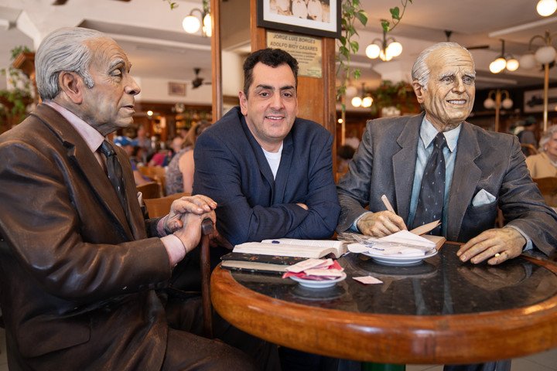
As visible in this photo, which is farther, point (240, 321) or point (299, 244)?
point (299, 244)

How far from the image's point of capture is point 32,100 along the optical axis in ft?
27.5

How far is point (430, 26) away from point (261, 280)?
8.46 metres

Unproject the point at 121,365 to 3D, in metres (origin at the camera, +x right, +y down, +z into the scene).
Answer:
(-0.41, 0.47, 1.20)

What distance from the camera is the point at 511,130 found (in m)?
12.1

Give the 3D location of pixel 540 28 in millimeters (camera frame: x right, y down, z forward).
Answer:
(5115, -3060, 8891)

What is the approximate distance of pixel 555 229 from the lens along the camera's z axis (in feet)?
5.57

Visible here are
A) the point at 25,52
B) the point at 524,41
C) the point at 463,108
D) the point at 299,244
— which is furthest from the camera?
the point at 524,41

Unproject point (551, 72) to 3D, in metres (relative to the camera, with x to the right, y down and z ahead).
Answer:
(8.02, -3.32, 13.35)

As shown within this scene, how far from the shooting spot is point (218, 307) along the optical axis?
46.1 inches

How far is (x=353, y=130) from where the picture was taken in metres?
19.2

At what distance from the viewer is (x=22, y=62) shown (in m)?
7.10

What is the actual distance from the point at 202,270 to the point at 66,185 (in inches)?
19.8

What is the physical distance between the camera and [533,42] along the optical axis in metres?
10.1

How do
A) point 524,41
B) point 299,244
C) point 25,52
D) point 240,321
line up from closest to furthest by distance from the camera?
point 240,321 → point 299,244 → point 25,52 → point 524,41

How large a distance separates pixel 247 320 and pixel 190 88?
1482 centimetres

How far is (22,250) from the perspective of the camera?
106 cm

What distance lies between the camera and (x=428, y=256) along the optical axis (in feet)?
4.50

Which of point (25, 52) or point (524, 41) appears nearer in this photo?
point (25, 52)

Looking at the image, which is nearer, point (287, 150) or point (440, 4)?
point (287, 150)

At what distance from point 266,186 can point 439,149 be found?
2.53 feet

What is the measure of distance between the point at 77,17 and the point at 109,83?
6.31 m

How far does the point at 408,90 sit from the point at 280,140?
940cm
